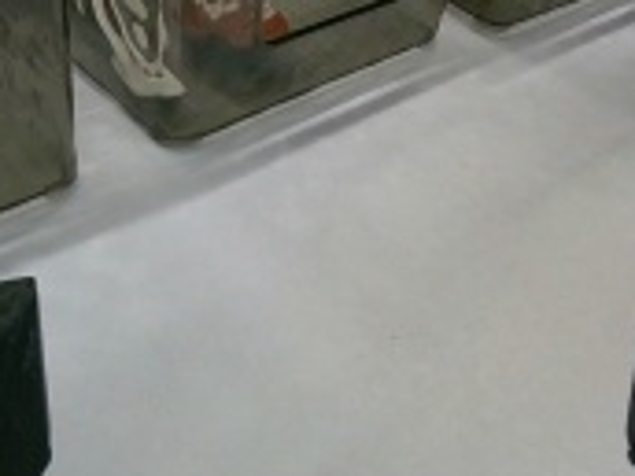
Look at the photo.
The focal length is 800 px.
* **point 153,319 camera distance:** 229 mm.
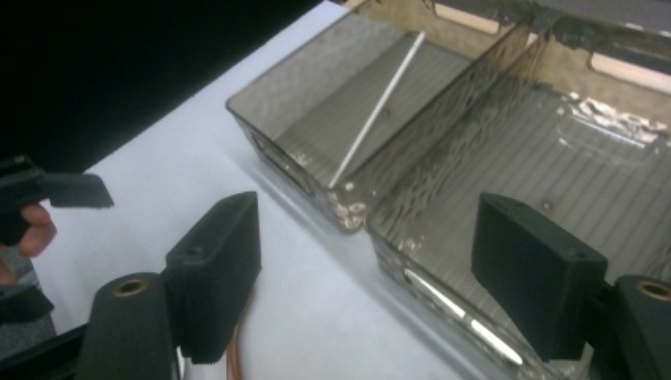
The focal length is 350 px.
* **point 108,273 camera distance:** 334 mm.
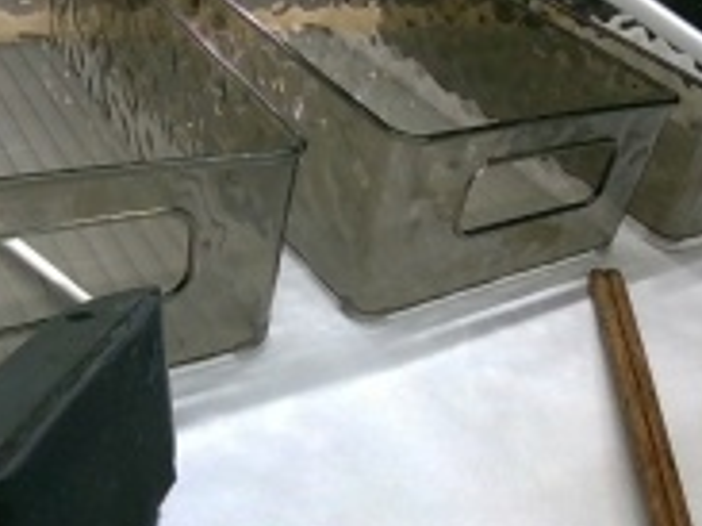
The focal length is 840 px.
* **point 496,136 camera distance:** 280 mm.
